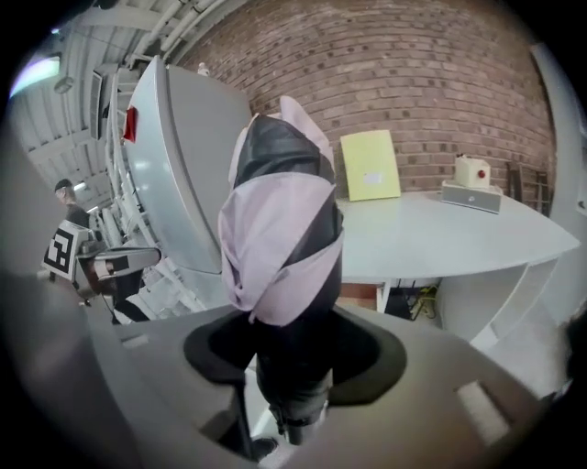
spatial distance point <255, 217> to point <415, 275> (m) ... 0.288
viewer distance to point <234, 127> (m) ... 0.534
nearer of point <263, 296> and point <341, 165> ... point <263, 296>
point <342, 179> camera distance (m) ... 0.715
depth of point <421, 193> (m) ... 0.545
